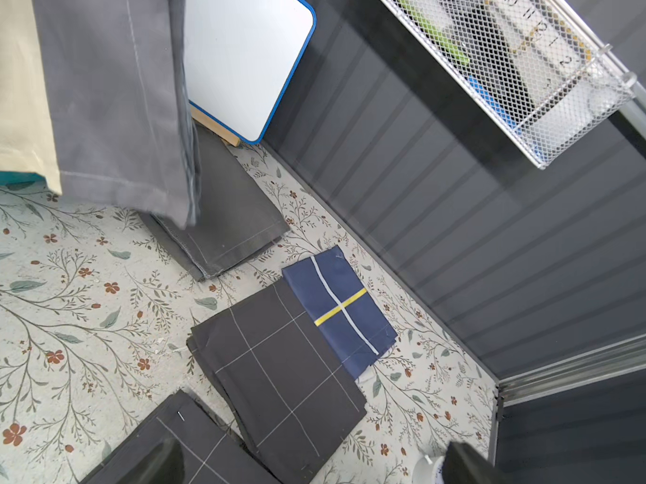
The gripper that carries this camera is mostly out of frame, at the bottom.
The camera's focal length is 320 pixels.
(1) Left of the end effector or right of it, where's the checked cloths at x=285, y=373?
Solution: left
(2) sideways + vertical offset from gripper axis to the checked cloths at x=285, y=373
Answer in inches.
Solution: left by 1.9 in, down by 9.0 in
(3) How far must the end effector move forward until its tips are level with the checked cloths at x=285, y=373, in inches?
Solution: 11.3 in
